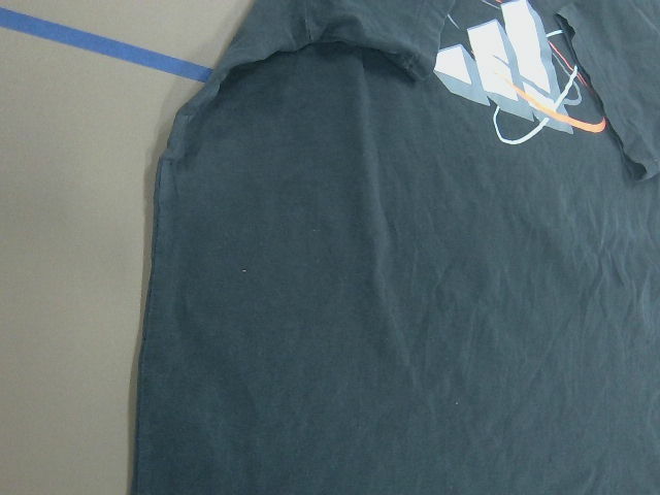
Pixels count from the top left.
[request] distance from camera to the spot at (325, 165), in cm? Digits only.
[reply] 32.2
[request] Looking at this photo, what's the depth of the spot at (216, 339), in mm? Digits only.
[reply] 280
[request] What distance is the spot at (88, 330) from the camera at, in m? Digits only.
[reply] 0.251
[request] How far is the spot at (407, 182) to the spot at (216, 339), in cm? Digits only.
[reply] 17.6
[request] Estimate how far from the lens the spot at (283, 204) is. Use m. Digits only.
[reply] 0.306
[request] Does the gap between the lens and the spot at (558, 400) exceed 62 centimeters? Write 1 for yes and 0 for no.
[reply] 0
